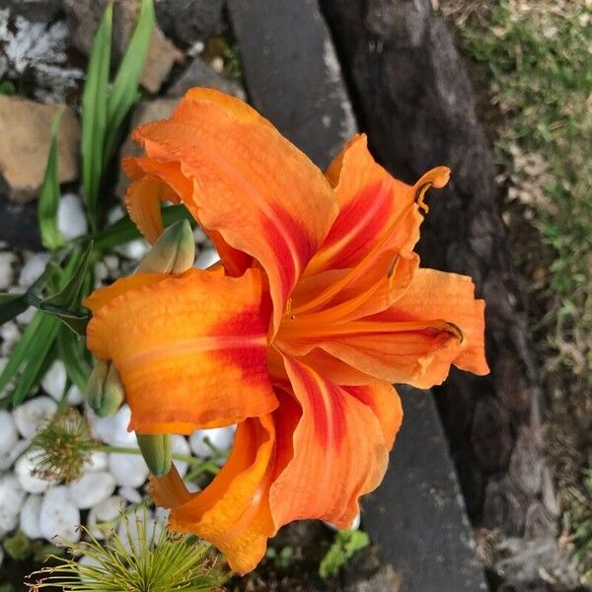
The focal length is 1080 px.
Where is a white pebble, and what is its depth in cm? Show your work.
Location: (59, 515)
Edges: (54, 487), (66, 540)
Size in the image = sqrt((66 - 54)^2 + (540 - 487)^2) = 54 px
Real size ≈ 2.5 cm
Distance from the camera = focal length * real size / size in the image = 1080 * 2.5 / 54 = 50.0 cm
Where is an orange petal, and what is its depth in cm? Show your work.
Location: (246, 184)
Edges: (179, 105), (311, 257)
Size in the image = sqrt((311 - 179)^2 + (257 - 105)^2) = 201 px
Real size ≈ 6.1 cm
Distance from the camera = focal length * real size / size in the image = 1080 * 6.1 / 201 = 32.8 cm
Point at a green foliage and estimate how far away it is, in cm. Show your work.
Location: (135, 562)
Edges: (33, 574), (212, 560)
Size in the image = sqrt((212 - 33)^2 + (574 - 560)^2) = 180 px
Real size ≈ 7.0 cm
Distance from the camera = focal length * real size / size in the image = 1080 * 7.0 / 180 = 42.0 cm
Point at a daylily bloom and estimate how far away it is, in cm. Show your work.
Location: (279, 322)
Edges: (252, 109), (295, 519)
Size in the image = sqrt((295 - 252)^2 + (519 - 109)^2) = 412 px
Real size ≈ 12.7 cm
Distance from the camera = focal length * real size / size in the image = 1080 * 12.7 / 412 = 33.3 cm
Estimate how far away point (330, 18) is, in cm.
58.2
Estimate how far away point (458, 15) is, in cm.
66.0
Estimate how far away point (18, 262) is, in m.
0.532
